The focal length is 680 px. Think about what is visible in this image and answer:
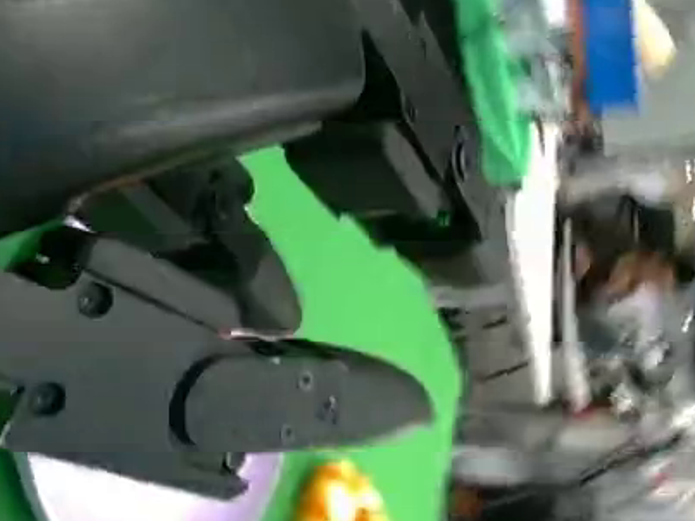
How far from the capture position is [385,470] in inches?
24.77

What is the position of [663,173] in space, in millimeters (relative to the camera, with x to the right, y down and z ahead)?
(2552, -708, 5406)

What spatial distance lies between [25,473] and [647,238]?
3130mm

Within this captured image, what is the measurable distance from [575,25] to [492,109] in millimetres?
170

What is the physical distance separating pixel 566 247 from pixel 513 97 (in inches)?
71.15

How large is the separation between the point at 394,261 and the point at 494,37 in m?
0.379

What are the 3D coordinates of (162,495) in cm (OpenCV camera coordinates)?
(-8.9, 11.4, 32.6)

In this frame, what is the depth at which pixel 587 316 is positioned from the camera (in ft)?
9.659

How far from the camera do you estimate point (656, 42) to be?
1003 millimetres

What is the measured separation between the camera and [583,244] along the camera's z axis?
295.7 cm

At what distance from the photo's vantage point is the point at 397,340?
2.222 feet

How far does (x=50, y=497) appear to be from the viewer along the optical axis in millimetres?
259

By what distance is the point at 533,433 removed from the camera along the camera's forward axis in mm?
2973

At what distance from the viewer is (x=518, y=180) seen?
103.1 cm

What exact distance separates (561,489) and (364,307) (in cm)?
283.9

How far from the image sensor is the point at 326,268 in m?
0.539

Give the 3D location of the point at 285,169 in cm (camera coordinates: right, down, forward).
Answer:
(-4.4, -6.4, 49.1)

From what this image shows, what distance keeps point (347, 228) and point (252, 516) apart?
28.6 cm
